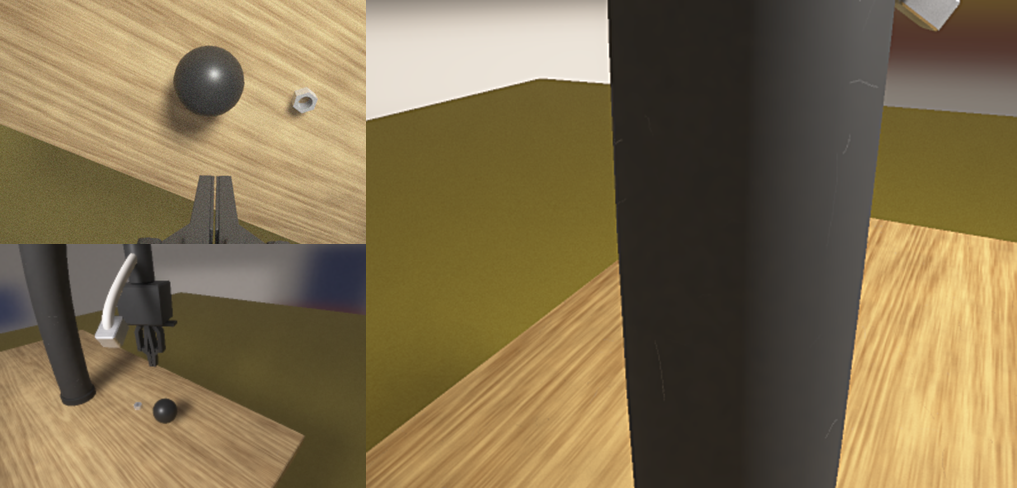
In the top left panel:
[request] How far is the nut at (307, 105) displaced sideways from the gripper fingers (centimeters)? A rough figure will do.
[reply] 8 centimeters to the right
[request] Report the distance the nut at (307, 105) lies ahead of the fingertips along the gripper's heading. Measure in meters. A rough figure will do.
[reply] 0.15 meters
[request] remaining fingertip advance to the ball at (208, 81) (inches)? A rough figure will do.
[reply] 4 inches
